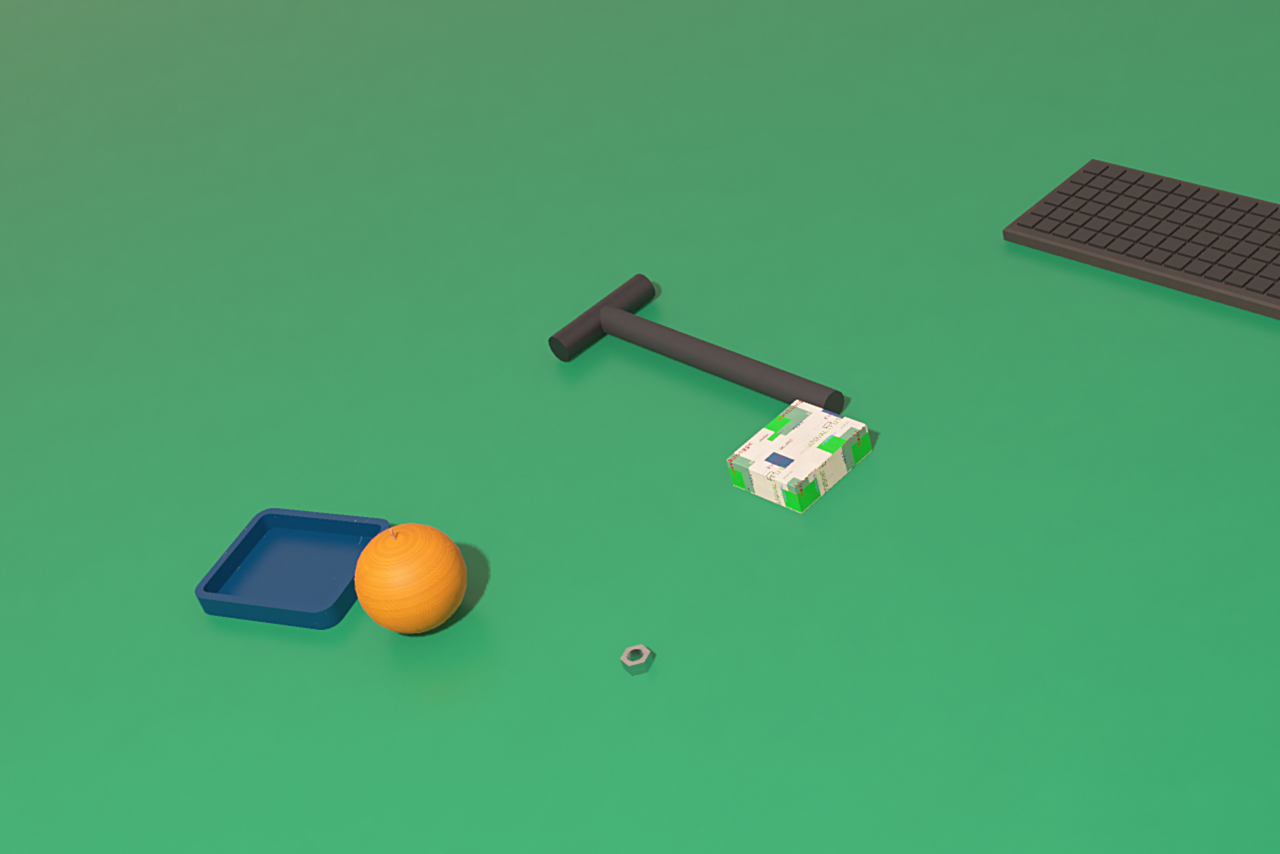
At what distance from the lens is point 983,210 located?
172.1 cm

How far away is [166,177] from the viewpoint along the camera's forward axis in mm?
2230

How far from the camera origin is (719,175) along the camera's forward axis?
1.897 m

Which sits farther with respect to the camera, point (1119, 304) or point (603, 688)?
point (1119, 304)

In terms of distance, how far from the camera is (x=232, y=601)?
4.922 ft

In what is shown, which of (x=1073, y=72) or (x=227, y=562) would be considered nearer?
(x=227, y=562)

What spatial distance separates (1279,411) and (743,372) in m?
0.425

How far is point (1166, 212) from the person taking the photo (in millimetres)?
1613

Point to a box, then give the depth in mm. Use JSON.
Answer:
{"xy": [799, 455], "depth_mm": 1453}

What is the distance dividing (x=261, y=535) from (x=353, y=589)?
140 millimetres

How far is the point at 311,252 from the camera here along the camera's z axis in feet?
6.512

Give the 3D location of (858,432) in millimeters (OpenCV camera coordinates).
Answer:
(169, 4, 1460)

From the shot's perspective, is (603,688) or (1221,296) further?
(1221,296)

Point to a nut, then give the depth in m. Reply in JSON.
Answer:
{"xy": [636, 655], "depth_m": 1.353}

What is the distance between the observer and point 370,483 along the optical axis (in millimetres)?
1617

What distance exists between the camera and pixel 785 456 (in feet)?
4.778

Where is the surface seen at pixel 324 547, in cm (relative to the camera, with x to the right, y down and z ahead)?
(-25.9, 9.9, 155.4)

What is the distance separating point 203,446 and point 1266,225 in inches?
37.39

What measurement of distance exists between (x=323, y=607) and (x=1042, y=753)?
0.572 metres
